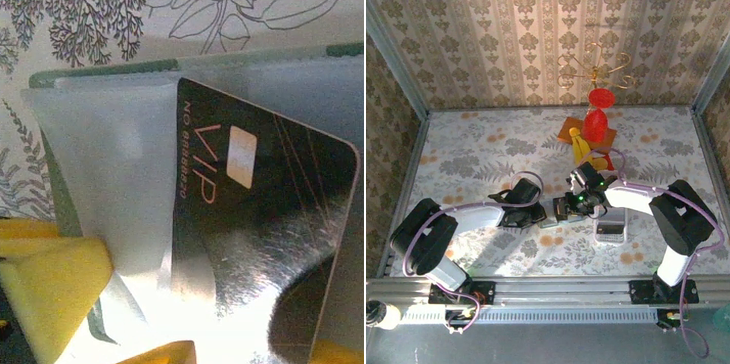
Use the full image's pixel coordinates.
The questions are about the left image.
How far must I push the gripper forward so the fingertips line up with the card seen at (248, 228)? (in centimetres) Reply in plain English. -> Approximately 0.8 centimeters.
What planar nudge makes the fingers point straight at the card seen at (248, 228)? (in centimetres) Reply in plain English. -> I'd say 0.1 centimeters to the right and 3.0 centimeters up.
